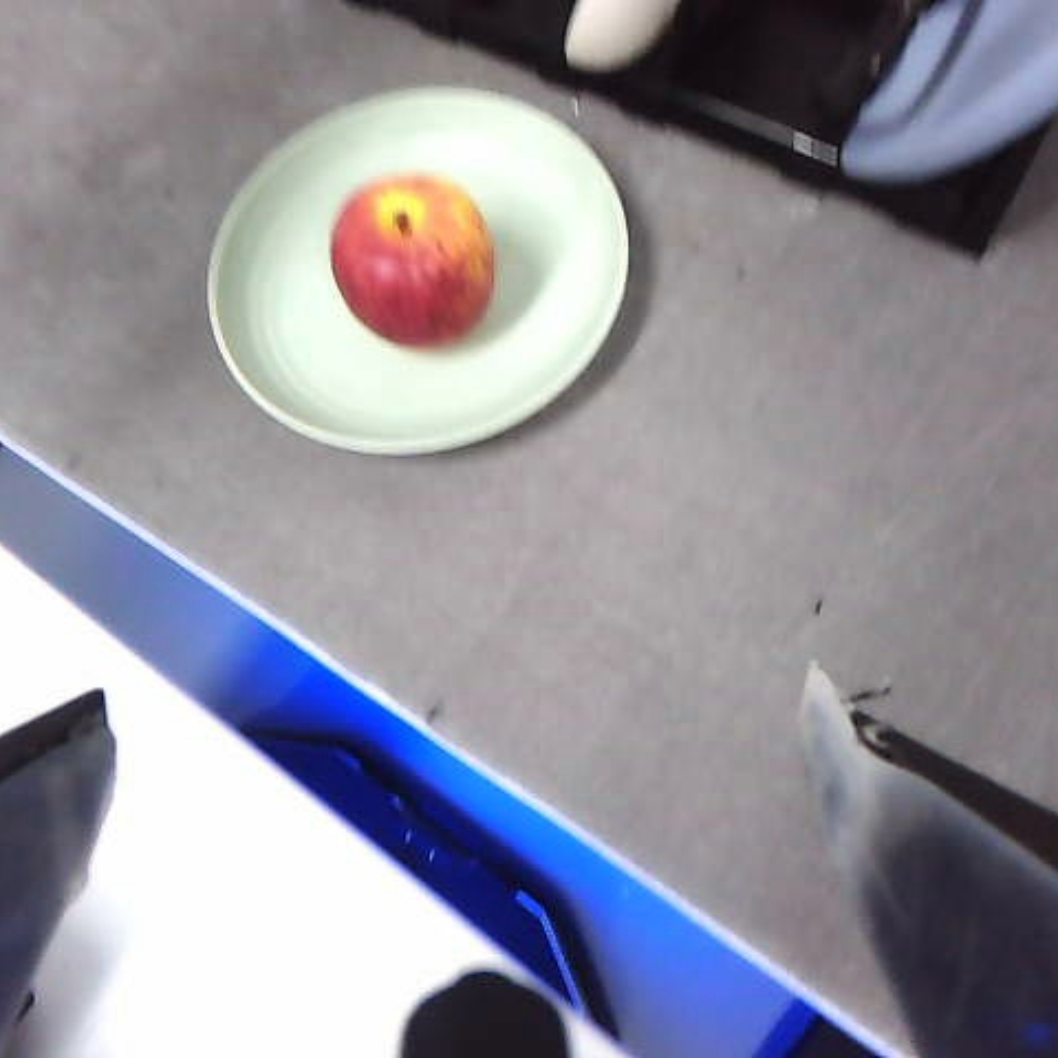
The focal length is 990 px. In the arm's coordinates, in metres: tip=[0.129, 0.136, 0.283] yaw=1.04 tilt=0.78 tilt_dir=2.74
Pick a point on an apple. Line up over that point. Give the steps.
Apple: pixel (411, 243)
Where the gripper would land: (547, 870)
Offset right in the picture ~ -0.050 m
Offset up in the picture ~ 0.241 m
Picture right, in the arm's axes = (cos(yaw), sin(yaw)) = (cos(1.04), sin(1.04)) = (0.506, 0.862)
Picture up, in the arm's axes = (-sin(yaw), cos(yaw)) = (-0.862, 0.506)
Move = offset right * picture right + offset up * picture up = -0.050 * (0.506, 0.862) + 0.241 * (-0.862, 0.506) = (-0.233, 0.079) m
Goal = tip + move = (0.129, 0.136) + (-0.233, 0.079) = (-0.104, 0.215) m
Distance to move = sqrt((-0.233)**2 + 0.079**2) = 0.246 m
Lined up before moving (within 0.02 m)? 0.246 >= 0.02, so no
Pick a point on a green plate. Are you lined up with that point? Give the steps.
Green plate: pixel (347, 386)
Where the gripper would land: (547, 870)
Offset right in the picture ~ -0.091 m
Offset up in the picture ~ 0.214 m
Picture right, in the arm's axes = (cos(yaw), sin(yaw)) = (cos(1.04), sin(1.04)) = (0.506, 0.862)
Picture up, in the arm's axes = (-sin(yaw), cos(yaw)) = (-0.862, 0.506)
Move = offset right * picture right + offset up * picture up = -0.091 * (0.506, 0.862) + 0.214 * (-0.862, 0.506) = (-0.231, 0.030) m
Goal = tip + move = (0.129, 0.136) + (-0.231, 0.030) = (-0.102, 0.166) m
Distance to move = sqrt((-0.231)**2 + 0.030**2) = 0.233 m
Lined up (within 0.02 m)? 0.233 >= 0.02, so no
